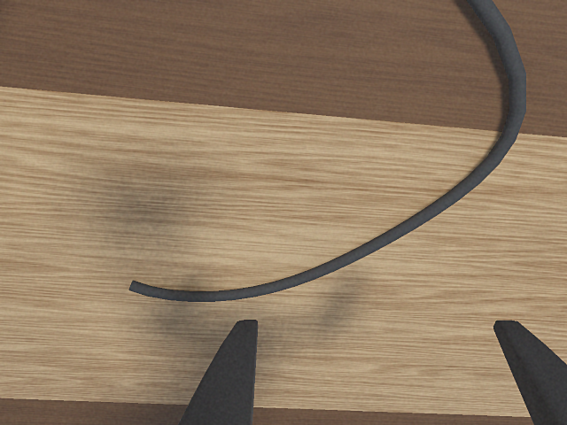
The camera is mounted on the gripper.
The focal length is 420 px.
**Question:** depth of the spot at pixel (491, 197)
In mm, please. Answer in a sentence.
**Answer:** In this image, the depth of the spot at pixel (491, 197) is roughly 208mm.

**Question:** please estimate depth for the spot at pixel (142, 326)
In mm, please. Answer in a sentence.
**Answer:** The camera sees the spot at pixel (142, 326) at a depth of 270mm.

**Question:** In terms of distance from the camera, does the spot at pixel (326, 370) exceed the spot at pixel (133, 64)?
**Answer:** yes

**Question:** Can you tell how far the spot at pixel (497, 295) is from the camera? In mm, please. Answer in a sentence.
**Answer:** The camera depth at the spot at pixel (497, 295) is 255mm.

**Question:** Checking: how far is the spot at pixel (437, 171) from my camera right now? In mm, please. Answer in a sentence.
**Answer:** The spot at pixel (437, 171) sits 197mm from the camera.

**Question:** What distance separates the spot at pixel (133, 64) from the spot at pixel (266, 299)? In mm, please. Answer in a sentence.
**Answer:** The estimated distance from the spot at pixel (266, 299) to the spot at pixel (133, 64) is 150mm.

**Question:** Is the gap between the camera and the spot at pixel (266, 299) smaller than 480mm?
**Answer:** yes

